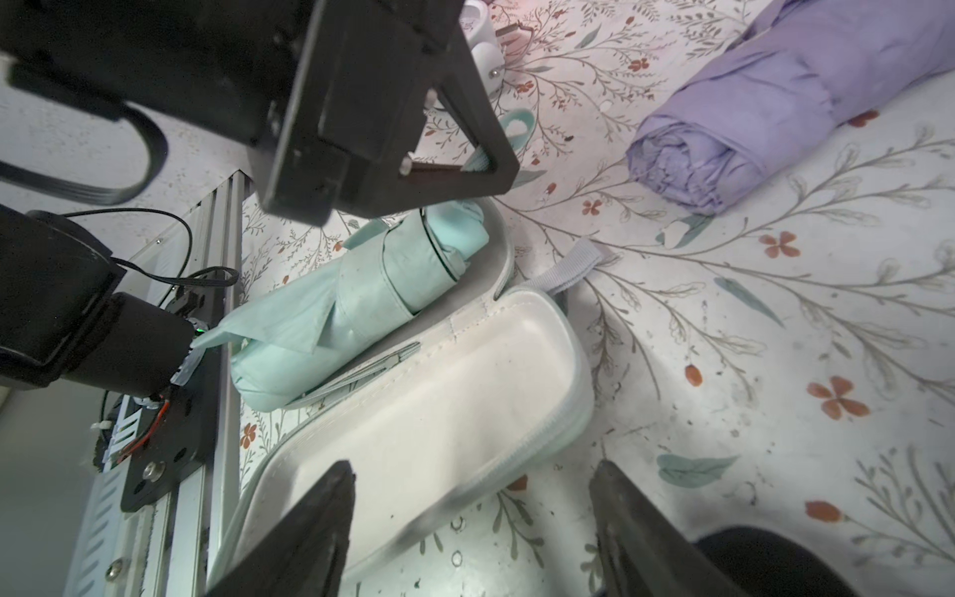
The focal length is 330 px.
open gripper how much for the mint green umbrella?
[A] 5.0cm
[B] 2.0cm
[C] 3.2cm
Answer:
A
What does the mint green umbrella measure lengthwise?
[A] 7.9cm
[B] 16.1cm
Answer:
B
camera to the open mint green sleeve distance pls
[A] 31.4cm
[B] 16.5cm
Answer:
B
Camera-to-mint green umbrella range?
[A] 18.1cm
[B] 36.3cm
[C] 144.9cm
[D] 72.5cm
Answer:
A
